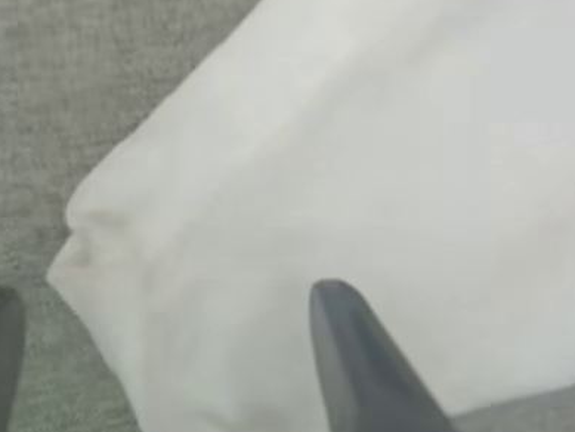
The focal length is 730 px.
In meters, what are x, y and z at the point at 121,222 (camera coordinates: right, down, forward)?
(-0.028, 0.001, 0.120)

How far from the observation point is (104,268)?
0.391 ft

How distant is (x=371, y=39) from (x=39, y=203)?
0.213 feet

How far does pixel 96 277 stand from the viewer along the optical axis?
11.9cm

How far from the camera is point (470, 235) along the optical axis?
0.423 ft

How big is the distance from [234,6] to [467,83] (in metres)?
0.043

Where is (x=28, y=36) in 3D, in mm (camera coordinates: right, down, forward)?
(-44, -31, 121)

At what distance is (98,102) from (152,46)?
14 mm

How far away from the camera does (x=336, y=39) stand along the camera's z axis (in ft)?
0.430

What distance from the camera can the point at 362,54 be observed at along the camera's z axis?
13.1 centimetres

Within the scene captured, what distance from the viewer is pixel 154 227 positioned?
121 mm

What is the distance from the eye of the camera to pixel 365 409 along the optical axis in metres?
0.082

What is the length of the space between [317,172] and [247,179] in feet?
0.039

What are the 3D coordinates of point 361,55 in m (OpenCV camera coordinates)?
(0.012, -0.028, 0.131)

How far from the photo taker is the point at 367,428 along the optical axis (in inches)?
3.21

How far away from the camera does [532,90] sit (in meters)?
0.135
